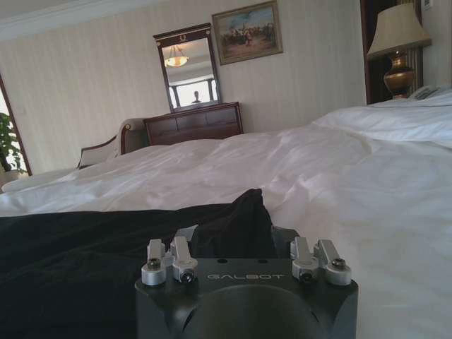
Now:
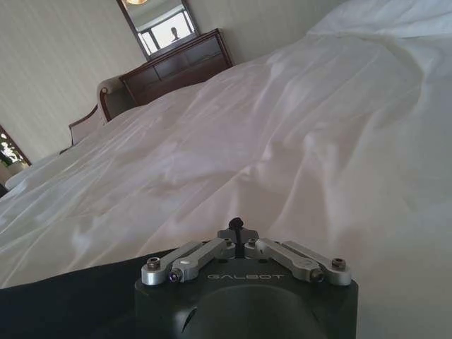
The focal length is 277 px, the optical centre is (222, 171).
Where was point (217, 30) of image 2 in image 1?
[237, 103]
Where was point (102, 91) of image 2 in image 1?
[126, 127]
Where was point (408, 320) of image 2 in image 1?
[330, 225]
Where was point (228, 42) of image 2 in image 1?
[243, 114]
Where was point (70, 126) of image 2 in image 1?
[82, 149]
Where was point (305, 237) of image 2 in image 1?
[293, 207]
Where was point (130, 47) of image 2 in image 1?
[159, 98]
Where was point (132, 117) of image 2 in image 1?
[159, 151]
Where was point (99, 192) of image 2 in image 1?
[154, 185]
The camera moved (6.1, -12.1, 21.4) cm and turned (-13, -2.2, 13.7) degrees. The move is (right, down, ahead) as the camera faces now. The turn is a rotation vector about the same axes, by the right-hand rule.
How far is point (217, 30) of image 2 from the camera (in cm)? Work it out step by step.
Same point in image 1: (237, 103)
Lens distortion: small
Corrected for the turn = (237, 103) rotated by (13, 2.2, -13.7) degrees = (223, 28)
Parallax in x = 223 - 217 = 6 px, too small to triangulate
Depth ≈ 268.0 cm
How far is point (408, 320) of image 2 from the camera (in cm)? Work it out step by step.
Same point in image 1: (330, 225)
Lens distortion: small
Corrected for the turn = (330, 225) rotated by (13, 2.2, -13.7) degrees = (344, 134)
Parallax in y = 134 - 320 = -186 px
Pixels from centre = 134 - 171 = -37 px
Depth = (focal length · move down - pixels from centre · move ahead) / parallax = (277 · (-12.1) - (-37) · 21.4) / (-186) = (-3351.7 - (-791.8)) / (-186) = -2559.9 / (-186) = 13.8 cm
